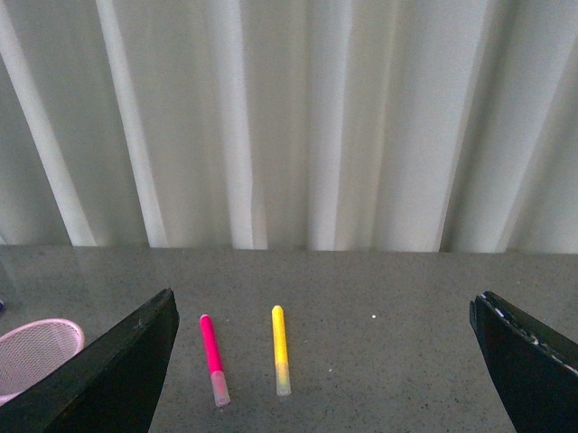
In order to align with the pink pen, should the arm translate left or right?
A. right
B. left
B

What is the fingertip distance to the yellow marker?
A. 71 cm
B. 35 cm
B

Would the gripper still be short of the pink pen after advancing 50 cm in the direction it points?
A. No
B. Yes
A

